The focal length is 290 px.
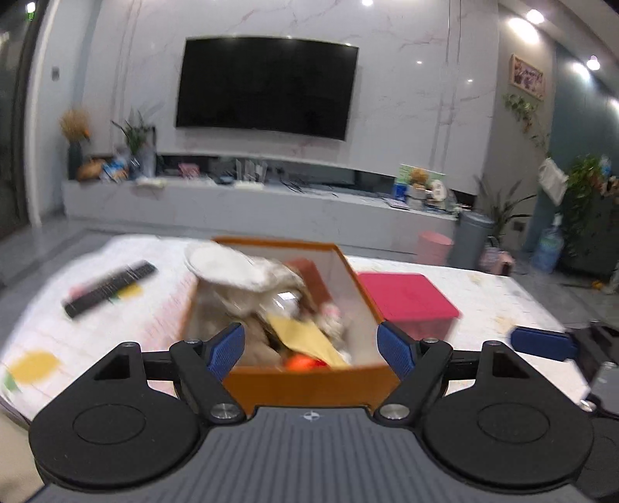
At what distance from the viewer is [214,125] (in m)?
1.74

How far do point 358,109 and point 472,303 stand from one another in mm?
1666

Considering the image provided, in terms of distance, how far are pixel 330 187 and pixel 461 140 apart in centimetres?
110.4

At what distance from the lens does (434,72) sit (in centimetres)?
167.2

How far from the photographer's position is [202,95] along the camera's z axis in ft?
5.38

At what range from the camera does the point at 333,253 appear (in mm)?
492

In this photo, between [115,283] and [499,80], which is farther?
[499,80]

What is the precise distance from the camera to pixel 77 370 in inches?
10.66

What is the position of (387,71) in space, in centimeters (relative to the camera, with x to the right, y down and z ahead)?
(53.4, -132.2, 168.4)

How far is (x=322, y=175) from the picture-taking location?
202.3 centimetres

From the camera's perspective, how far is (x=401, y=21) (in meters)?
1.50

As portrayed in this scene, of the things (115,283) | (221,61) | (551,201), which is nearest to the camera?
(115,283)

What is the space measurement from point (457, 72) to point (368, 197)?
1.25 meters

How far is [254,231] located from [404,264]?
52.08 inches

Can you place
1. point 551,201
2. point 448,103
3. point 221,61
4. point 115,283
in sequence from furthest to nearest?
point 551,201
point 448,103
point 221,61
point 115,283

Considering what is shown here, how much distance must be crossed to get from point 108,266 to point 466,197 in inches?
93.46

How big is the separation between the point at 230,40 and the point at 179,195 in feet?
3.70

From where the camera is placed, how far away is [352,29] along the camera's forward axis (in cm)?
155.0

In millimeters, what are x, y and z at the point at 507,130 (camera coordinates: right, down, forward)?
(1649, -1086, 1854)

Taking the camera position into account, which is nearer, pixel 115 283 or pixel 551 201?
pixel 115 283

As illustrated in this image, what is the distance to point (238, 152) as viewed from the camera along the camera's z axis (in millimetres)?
1915

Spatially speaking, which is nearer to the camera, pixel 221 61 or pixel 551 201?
pixel 221 61

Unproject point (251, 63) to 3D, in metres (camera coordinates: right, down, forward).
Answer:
(-0.394, -1.290, 1.567)
